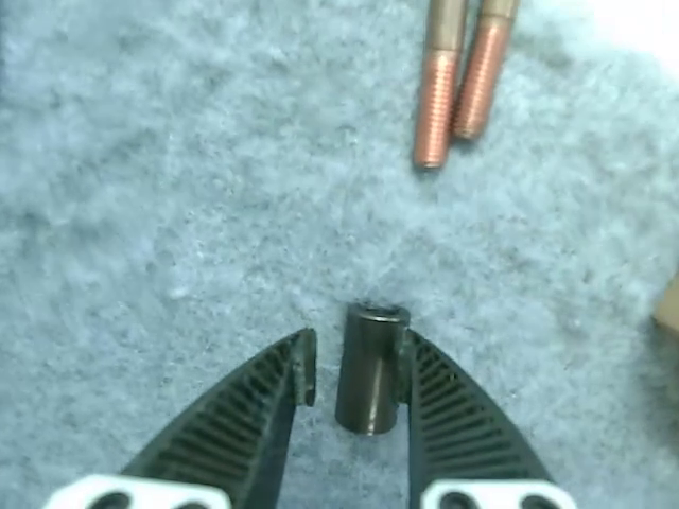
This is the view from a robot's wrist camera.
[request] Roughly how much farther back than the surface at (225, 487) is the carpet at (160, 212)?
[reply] 2.4 in
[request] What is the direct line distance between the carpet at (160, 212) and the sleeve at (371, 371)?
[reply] 2.9 in
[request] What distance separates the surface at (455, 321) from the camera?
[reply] 5.5 in
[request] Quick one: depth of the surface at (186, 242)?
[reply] 5.5 in
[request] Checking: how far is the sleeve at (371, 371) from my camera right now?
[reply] 4.9 in
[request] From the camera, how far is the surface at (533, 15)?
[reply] 4.9 in
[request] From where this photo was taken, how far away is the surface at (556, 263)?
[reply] 5.3 in
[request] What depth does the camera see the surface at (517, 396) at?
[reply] 5.6 in
